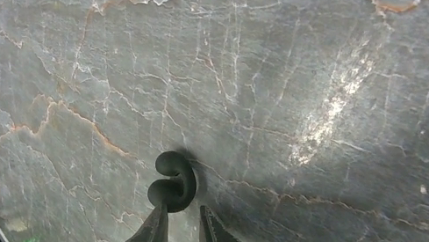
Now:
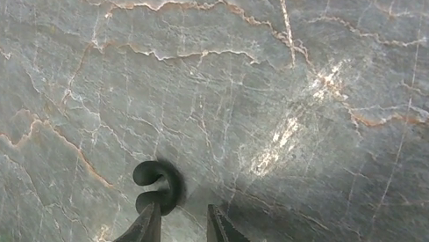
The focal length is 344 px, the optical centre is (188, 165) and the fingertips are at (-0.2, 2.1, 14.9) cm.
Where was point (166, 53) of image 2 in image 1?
out of view
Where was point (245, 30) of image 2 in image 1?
out of view
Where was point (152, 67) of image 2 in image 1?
[152, 15]
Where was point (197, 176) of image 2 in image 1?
[212, 122]
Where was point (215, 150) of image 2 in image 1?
[226, 88]
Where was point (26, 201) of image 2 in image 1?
[52, 188]
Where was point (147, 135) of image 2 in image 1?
[156, 89]
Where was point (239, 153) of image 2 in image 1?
[252, 85]
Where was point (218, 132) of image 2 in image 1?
[228, 67]
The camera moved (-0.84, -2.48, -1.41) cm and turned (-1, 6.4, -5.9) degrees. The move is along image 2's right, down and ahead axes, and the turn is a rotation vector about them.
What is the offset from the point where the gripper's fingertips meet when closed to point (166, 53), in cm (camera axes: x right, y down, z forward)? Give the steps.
Same point in image 1: out of view, so can't triangulate
Depth by eye ≈ 15.6 cm
Right of the camera = (x − centre x) × depth / focal length = (166 − 188) × 15.6 / 344 = -1.0 cm
Down from the camera = (y − centre y) × depth / focal length = (53 − 165) × 15.6 / 344 = -5.1 cm
Offset = (right, down, depth) − fingertips = (-1.0, -5.1, 15.6) − (-0.2, 2.1, 14.9) = (-0.8, -7.2, 0.7) cm
Would closing now pinch that exact spot? no
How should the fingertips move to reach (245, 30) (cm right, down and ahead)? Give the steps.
Same point in image 1: out of view, so can't triangulate
Depth by eye ≈ 13.2 cm
Right of the camera = (x − centre x) × depth / focal length = (245 − 188) × 13.2 / 344 = 2.2 cm
Down from the camera = (y − centre y) × depth / focal length = (30 − 165) × 13.2 / 344 = -5.2 cm
Offset = (right, down, depth) − fingertips = (2.2, -5.2, 13.2) − (-0.2, 2.1, 14.9) = (2.4, -7.3, -1.7) cm
Would closing now pinch that exact spot? no
